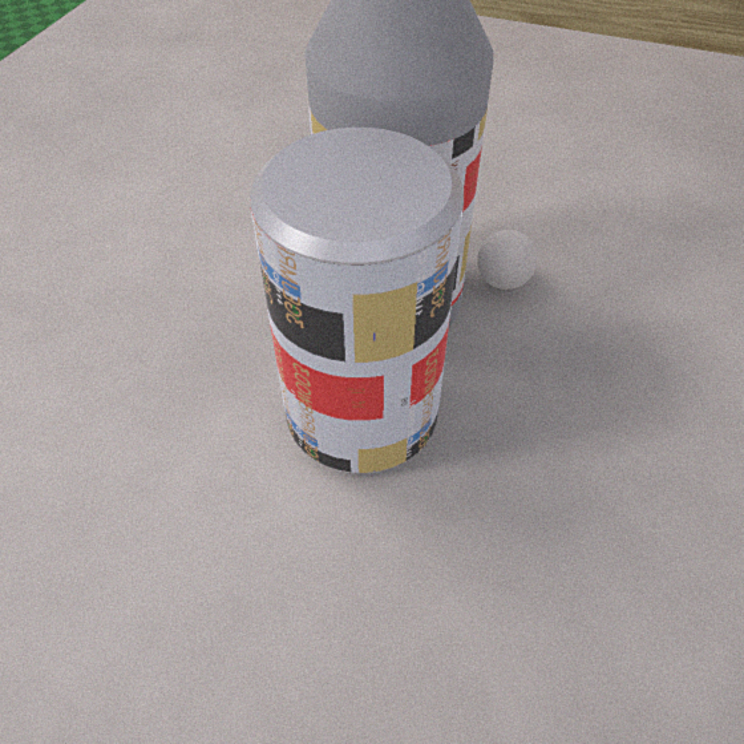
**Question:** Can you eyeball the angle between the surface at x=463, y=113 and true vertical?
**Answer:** about 0 degrees

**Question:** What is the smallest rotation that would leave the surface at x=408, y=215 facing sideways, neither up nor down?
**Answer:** about 90 degrees

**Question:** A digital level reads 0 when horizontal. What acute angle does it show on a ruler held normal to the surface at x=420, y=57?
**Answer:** about 31 degrees

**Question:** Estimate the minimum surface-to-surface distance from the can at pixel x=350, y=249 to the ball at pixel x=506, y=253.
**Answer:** about 0.063 m

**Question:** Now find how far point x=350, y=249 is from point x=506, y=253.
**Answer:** about 0.158 m

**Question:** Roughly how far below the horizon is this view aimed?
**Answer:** about 51 degrees

